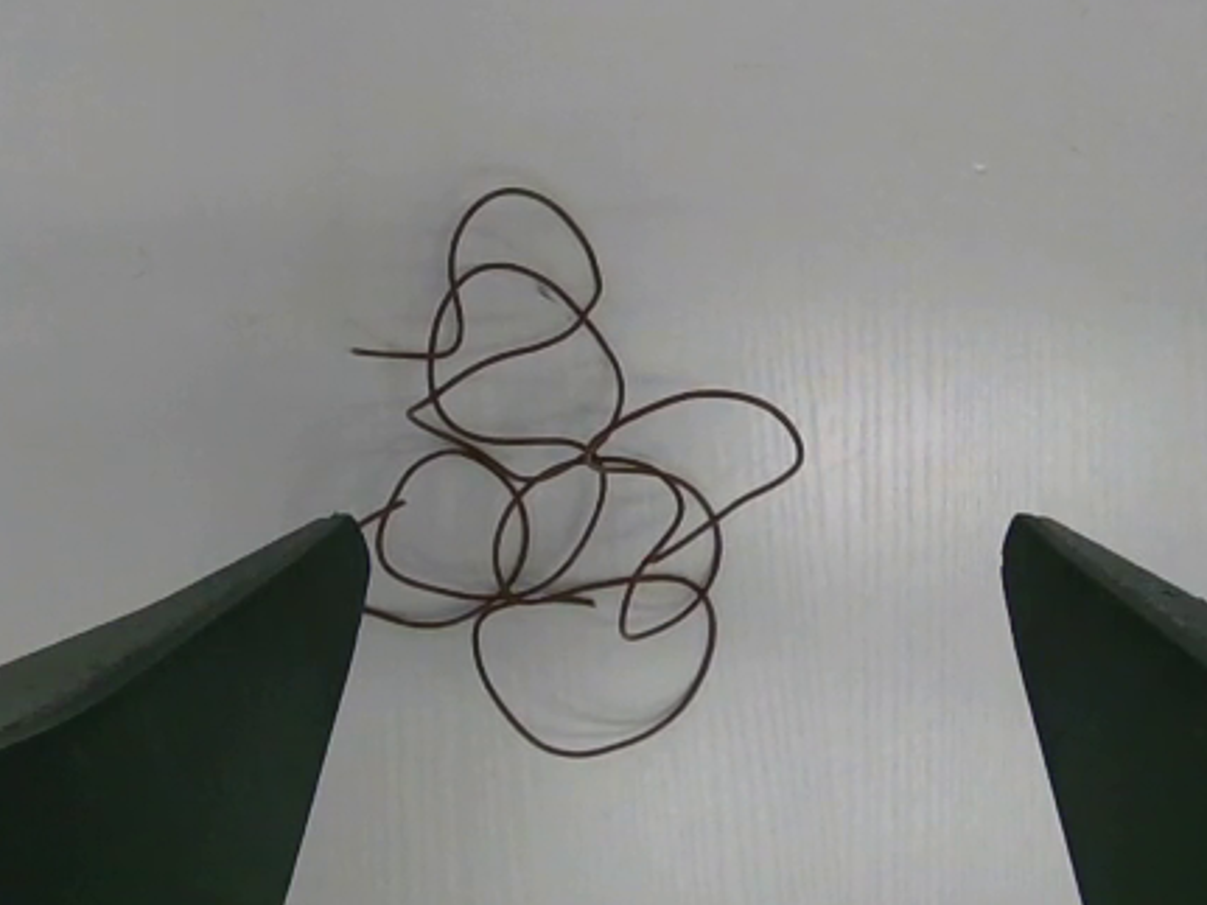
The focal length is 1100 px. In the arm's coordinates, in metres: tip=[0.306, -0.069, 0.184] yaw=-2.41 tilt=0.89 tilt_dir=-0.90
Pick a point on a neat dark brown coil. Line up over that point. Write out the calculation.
Neat dark brown coil: at (595, 455)
Where the gripper would land: (650, 476)
Offset right in the picture ≈ -0.016 m
Offset up in the picture ≈ 0.006 m
Picture right, in the arm's axes = (cos(yaw), sin(yaw)) = (cos(-2.41), sin(-2.41)) = (-0.744, -0.668)
Picture up, in the arm's axes = (-sin(yaw), cos(yaw)) = (0.668, -0.744)
Move = offset right × picture right + offset up × picture up = -0.016 × (-0.744, -0.668) + 0.006 × (0.668, -0.744) = (0.016, 0.006) m
Target = tip + move = (0.306, -0.069) + (0.016, 0.006) = (0.322, -0.063) m
Length of the move = √(0.016² + 0.006²) = 0.017 m
Lined up before moving (within 0.02 m)? 0.017 < 0.02, so yes
